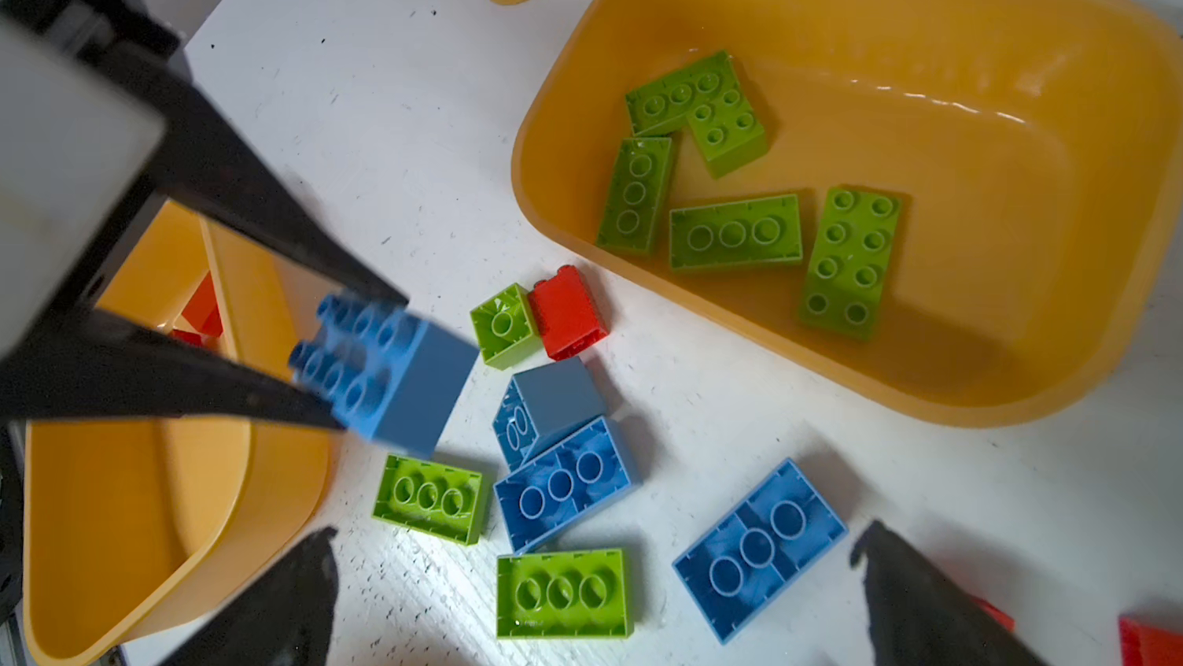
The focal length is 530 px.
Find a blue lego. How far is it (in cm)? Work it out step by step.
Pixel: (785, 527)
Edges: (697, 604), (818, 494)
Size in pixels = sqrt((818 - 697)^2 + (604 - 494)^2) = 164 px
Physical size: about 6.3 cm
Distance from the camera = focal length * physical size / size in pixels = 530 * 6.3 / 164 = 20.4 cm
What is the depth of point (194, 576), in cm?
25.8
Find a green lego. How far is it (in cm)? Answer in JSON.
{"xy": [565, 592], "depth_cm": 24.4}
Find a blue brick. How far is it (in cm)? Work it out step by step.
Pixel: (580, 474)
Edges: (504, 521), (623, 448)
Size in pixels = sqrt((623 - 504)^2 + (521 - 448)^2) = 140 px
Physical size: about 6.5 cm
Distance from the camera = focal length * physical size / size in pixels = 530 * 6.5 / 140 = 24.6 cm
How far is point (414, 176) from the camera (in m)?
0.381
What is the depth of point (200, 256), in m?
0.405
